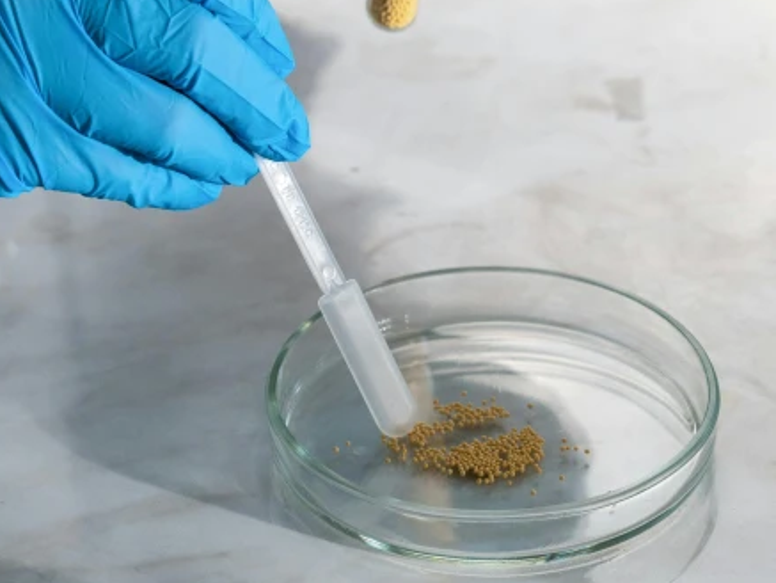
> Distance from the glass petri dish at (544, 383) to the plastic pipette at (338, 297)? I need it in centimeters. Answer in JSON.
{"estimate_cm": 5.0}
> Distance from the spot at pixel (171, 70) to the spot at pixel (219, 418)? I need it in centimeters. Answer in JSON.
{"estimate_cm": 8.0}
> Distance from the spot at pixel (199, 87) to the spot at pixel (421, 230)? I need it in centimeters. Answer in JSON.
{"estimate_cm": 8.8}
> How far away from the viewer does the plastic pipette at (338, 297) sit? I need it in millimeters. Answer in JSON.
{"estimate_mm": 522}
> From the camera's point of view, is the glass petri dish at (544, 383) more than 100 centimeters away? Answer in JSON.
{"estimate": false}
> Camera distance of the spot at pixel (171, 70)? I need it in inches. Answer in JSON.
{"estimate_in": 19.9}
